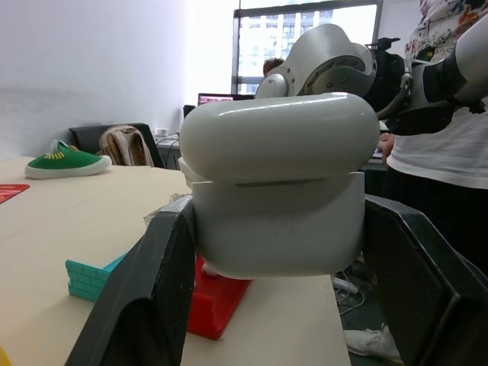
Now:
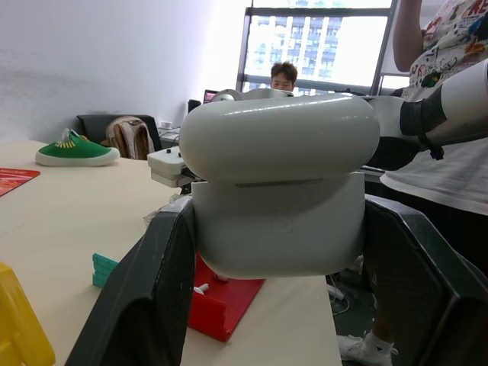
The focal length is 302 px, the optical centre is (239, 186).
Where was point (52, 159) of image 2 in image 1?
[41, 172]
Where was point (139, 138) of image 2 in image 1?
[134, 146]
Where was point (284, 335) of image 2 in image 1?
[285, 331]
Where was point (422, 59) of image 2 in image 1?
[414, 34]
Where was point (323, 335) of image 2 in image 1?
[329, 329]
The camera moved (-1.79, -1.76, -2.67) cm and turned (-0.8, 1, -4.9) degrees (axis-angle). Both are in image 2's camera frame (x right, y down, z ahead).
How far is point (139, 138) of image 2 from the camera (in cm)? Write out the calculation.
In image 1: (134, 146)
Lens distortion: small
Without the rotation = (134, 146) rotated by (0.8, -1, 4.9) degrees = (132, 132)
Parallax in x = 132 - 139 = -7 px, too small to triangulate
Depth: about 119.9 cm
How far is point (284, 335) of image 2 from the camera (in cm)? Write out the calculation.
In image 1: (285, 331)
Lens distortion: small
Without the rotation = (285, 331) rotated by (0.8, -1, 4.9) degrees = (267, 329)
Parallax in x = 267 - 284 = -17 px
Pixels from centre = 267 - 239 = 28 px
Depth = (focal length * move right - pixels from centre * move ahead) / parallax = (302 * (-1.79) - 28 * (-2.67)) / (-17) = (-540.58 - (-74.76)) / (-17) = -465.82 / (-17) = 27.4 cm
